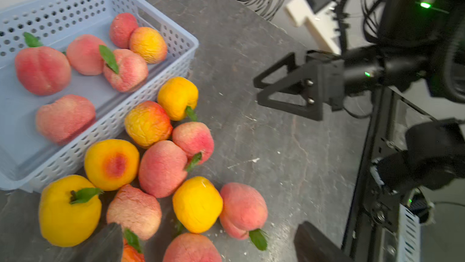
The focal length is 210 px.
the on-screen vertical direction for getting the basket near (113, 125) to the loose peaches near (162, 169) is down
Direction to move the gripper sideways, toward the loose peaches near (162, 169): left.
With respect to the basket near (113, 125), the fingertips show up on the right side of the frame.
